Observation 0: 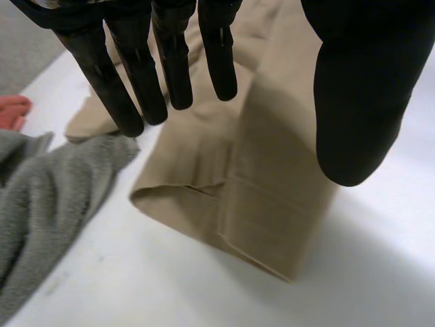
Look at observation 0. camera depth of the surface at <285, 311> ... 14.3 centimetres.
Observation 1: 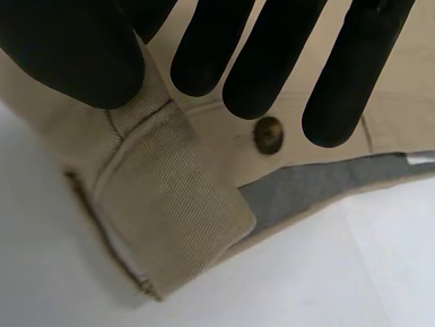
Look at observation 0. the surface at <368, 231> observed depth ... 14.5 centimetres.
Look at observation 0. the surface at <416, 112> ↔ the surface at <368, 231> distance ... 8.7 centimetres.
